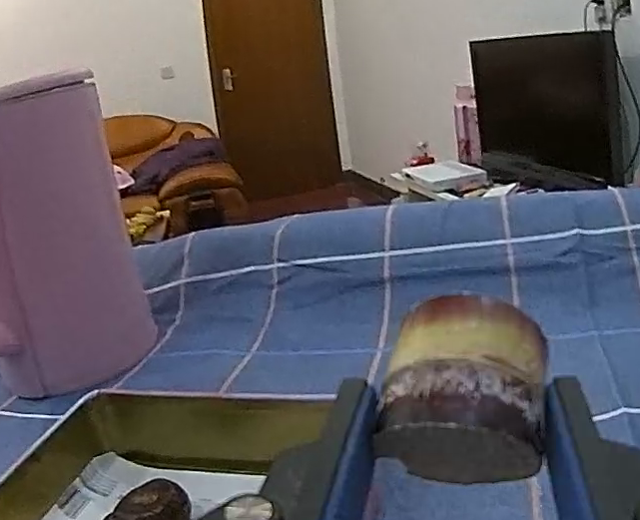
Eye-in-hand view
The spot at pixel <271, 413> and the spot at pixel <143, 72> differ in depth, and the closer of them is the spot at pixel <271, 413>.
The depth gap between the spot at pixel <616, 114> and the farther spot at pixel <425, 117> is 1.61 metres.
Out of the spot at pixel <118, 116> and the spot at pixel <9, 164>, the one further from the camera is the spot at pixel <118, 116>.
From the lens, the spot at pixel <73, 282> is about 0.41 metres away.
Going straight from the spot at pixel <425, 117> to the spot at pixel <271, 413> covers 2.98 metres.
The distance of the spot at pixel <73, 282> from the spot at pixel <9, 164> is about 0.09 metres.
